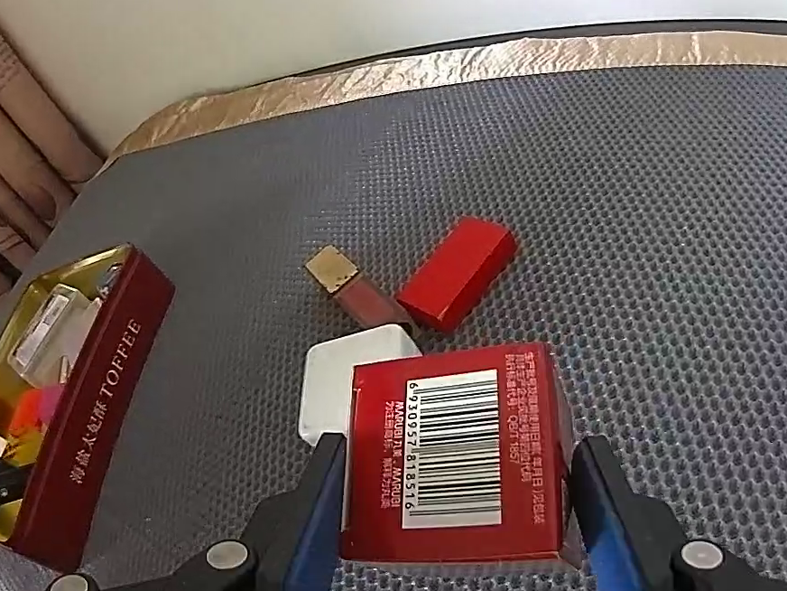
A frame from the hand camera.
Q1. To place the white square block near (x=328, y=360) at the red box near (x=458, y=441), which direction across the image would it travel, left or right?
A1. Right.

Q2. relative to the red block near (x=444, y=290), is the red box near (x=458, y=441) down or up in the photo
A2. Down.

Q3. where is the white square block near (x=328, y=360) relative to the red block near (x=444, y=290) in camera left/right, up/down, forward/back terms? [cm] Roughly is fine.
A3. 5 cm left, then 3 cm down, then 2 cm back.

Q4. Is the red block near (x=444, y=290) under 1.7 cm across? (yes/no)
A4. No.

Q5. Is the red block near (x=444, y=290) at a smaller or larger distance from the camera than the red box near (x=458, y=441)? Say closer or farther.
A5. Farther.

